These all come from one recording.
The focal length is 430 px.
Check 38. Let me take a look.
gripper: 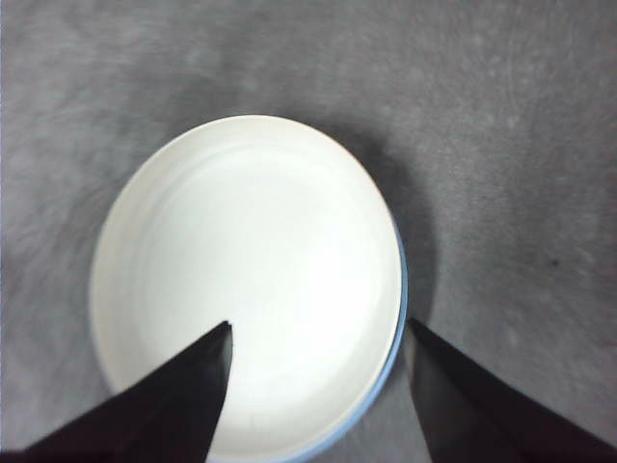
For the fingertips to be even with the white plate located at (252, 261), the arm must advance 14.9 cm.
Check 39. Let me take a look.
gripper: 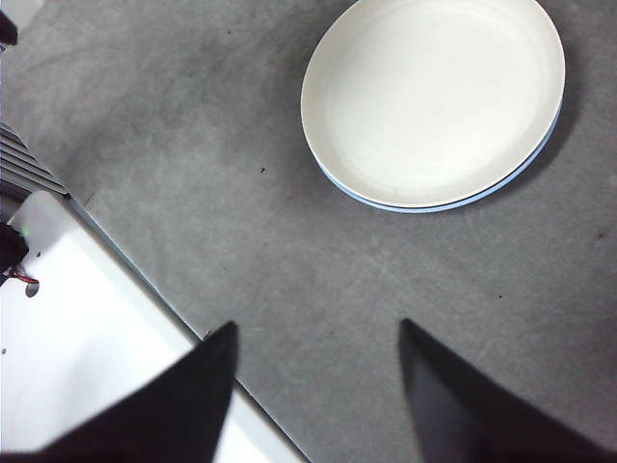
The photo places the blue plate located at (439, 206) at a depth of 32.4 cm.
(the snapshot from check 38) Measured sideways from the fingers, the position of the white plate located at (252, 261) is 4.2 cm left.
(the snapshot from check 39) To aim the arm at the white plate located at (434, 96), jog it 9.9 cm right and 4.4 cm up.
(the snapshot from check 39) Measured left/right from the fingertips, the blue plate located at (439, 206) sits 9.1 cm right.
